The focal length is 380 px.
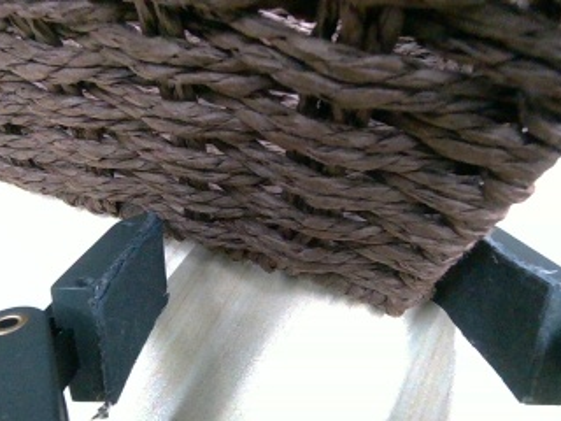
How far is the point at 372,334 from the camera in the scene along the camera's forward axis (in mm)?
100

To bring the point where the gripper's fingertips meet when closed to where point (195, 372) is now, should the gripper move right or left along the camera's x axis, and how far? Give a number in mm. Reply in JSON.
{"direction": "left", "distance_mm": 27}

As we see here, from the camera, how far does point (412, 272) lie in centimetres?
7.4

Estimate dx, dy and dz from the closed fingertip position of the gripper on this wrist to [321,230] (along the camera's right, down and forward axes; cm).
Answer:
(0.2, -0.4, -4.1)

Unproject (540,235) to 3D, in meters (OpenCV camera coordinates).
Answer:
(0.078, 0.008, 0.116)

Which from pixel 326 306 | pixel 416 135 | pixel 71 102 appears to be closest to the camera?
pixel 416 135

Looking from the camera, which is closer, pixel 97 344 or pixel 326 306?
pixel 97 344

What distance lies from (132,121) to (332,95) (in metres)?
0.04

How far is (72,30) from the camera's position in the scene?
6.5 cm

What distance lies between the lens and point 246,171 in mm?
77

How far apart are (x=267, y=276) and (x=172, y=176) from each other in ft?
0.14

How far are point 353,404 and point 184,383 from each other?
0.135 ft

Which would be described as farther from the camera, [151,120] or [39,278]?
[39,278]

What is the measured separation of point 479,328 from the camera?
3.00 inches

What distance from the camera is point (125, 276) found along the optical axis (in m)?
0.07

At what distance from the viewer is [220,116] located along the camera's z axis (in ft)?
0.22

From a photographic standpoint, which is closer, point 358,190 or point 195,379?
point 358,190

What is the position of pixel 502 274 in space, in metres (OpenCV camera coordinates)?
(0.040, 0.012, 0.070)

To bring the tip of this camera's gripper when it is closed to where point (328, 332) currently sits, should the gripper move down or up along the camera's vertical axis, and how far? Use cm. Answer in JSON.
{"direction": "down", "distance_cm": 2.4}

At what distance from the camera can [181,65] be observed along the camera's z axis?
0.06 metres

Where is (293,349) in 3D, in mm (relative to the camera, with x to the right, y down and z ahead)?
(3, 36, 97)

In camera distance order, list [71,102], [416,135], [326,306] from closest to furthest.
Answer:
[416,135] < [71,102] < [326,306]

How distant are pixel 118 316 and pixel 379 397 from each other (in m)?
0.07

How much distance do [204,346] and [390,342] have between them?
0.157 ft

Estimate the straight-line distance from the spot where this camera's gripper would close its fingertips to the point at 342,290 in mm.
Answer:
21

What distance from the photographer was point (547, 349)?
0.06 meters

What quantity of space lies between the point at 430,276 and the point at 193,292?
6.1 centimetres
